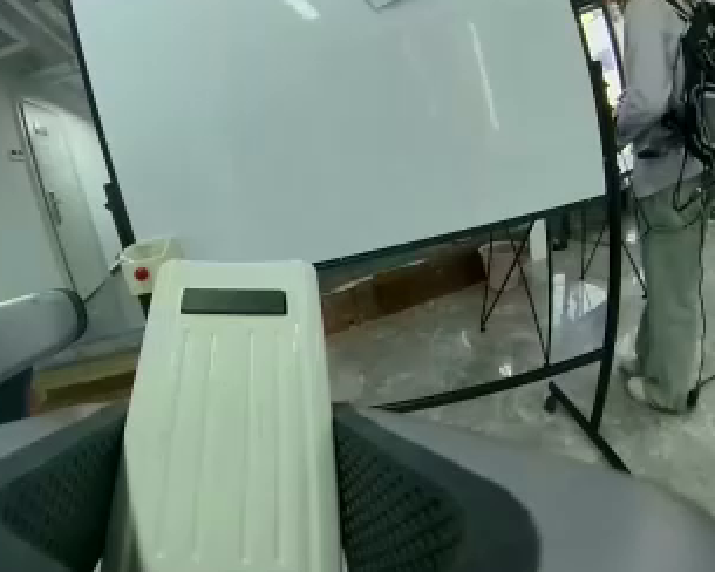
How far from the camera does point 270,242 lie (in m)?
0.872

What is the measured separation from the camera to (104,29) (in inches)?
23.33

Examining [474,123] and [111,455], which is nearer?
[111,455]

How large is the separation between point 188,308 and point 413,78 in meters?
0.857

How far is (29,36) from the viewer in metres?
1.602

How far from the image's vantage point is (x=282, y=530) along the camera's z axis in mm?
80

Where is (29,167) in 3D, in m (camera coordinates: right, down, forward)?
(-3.078, -1.078, 2.288)

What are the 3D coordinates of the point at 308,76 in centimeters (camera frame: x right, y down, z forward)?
(-8.8, -48.1, 73.5)

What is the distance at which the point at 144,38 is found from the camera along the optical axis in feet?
2.060

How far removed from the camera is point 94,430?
0.066 meters

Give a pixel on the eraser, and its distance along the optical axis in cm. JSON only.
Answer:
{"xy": [223, 460], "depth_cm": 8.3}

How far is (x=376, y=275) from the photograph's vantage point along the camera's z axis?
2503mm

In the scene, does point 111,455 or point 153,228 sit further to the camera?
point 153,228

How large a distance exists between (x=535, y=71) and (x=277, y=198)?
731mm

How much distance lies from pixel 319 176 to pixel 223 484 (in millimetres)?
809

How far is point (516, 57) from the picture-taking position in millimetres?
797

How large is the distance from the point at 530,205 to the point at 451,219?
224 mm

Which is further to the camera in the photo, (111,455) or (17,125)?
(17,125)
